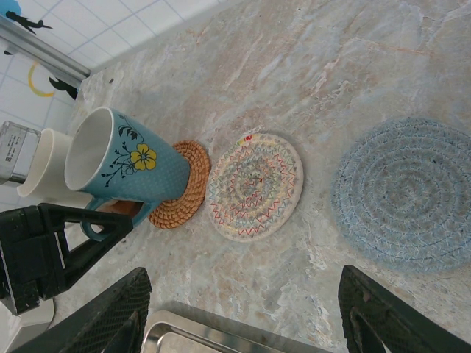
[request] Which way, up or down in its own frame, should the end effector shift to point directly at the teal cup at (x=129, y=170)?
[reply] down
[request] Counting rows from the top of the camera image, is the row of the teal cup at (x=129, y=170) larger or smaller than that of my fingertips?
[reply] smaller
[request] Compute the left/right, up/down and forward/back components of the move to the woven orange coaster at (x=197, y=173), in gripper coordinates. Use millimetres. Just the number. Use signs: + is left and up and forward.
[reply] (+50, -64, +219)
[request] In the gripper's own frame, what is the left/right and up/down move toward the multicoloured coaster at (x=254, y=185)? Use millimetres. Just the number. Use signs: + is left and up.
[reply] (-11, -52)
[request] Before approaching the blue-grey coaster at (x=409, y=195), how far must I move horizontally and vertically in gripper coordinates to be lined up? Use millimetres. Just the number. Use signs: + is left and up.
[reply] (-111, -22)
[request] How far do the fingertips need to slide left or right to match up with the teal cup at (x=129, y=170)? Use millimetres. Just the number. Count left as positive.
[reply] +100
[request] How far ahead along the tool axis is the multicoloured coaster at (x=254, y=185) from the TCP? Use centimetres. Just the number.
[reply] 16.7
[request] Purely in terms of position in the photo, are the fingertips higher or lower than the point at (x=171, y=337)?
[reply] higher
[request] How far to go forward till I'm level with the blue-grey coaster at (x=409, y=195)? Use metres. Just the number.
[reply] 0.098
